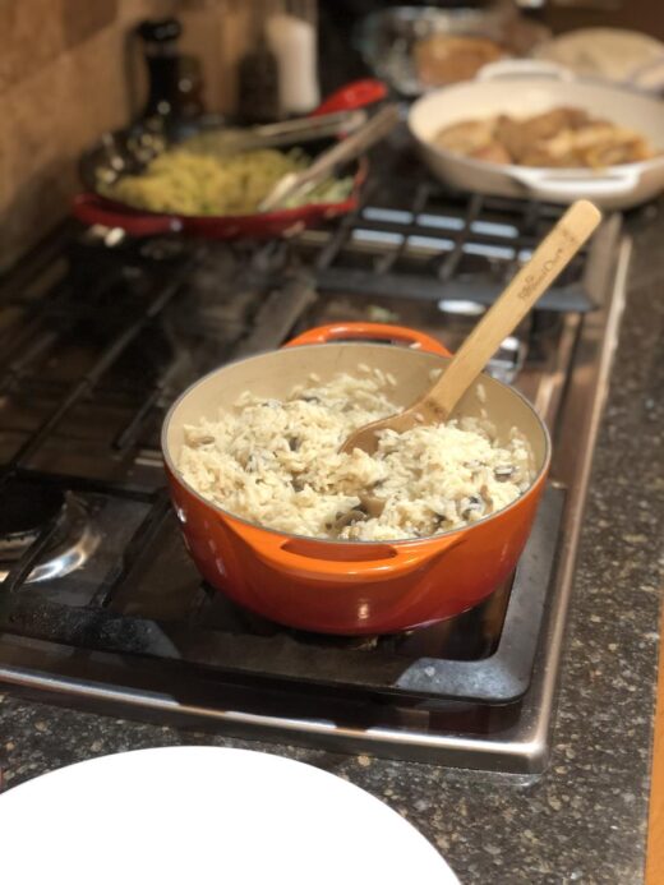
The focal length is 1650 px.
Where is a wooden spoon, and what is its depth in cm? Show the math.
Location: (487, 335)
Edge pixels: (362, 501), (594, 207)
Size in the image = √((594 − 362)² + (501 − 207)²) = 375 px
True size ≈ 26.7 cm
Distance from the camera = focal length × true size ÷ size in the image = 1650 × 26.7 ÷ 375 = 117.5 cm
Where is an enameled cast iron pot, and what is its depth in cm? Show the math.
Location: (350, 565)
Edge pixels: (166, 461), (526, 538)
Size in the image = √((526 − 166)² + (538 − 461)²) = 368 px
True size ≈ 24.2 cm
Distance from the camera = focal length × true size ÷ size in the image = 1650 × 24.2 ÷ 368 = 108.5 cm
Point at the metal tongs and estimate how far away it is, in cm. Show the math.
Location: (290, 132)
Edge pixels: (203, 137), (365, 119)
Size in the image = √((365 − 203)² + (137 − 119)²) = 163 px
True size ≈ 16.6 cm
Distance from the camera = focal length × true size ÷ size in the image = 1650 × 16.6 ÷ 163 = 168.0 cm
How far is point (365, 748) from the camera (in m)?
1.086
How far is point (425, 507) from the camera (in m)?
1.118
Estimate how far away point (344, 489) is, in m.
1.149
